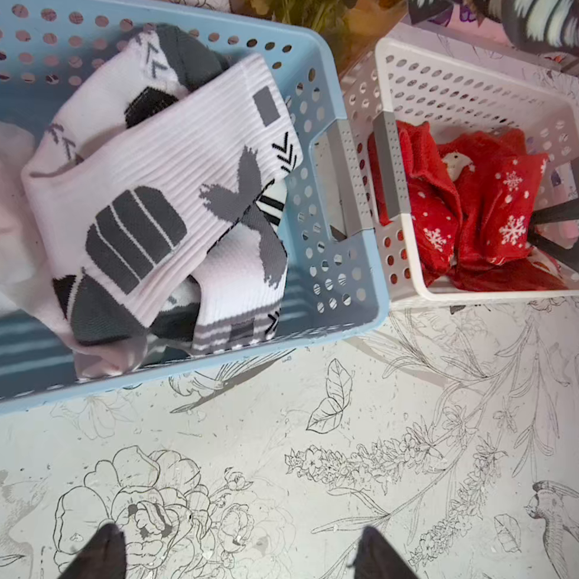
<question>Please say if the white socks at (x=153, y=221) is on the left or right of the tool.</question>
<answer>Left</answer>
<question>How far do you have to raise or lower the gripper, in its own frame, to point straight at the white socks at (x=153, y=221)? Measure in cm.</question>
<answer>3.4 centimeters up</answer>
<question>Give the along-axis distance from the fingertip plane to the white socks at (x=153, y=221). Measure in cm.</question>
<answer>Approximately 16.5 centimeters</answer>
